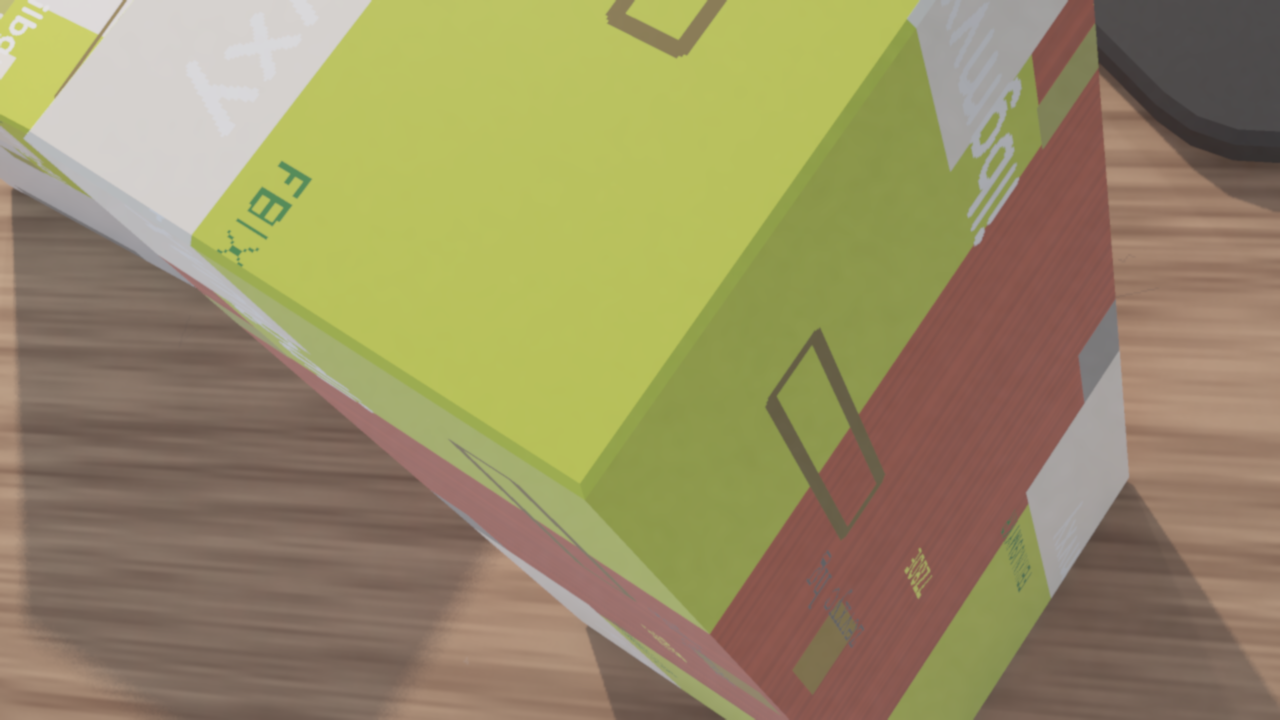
### Looking at this photo, what's the depth of pixel column 775, row 222? Measure in cm.
15.0

### depth of pixel column 437, row 346
Measure in cm.
15.3

### Can you tell how far pixel column 1143, row 182 is from the camera? Measure in cm.
34.1

### Which is farther out, pixel column 513, row 693 or pixel column 1076, row 274?
pixel column 513, row 693

### Between pixel column 1076, row 274 and pixel column 412, row 646, what's the distance? Measure in cm.
16.1

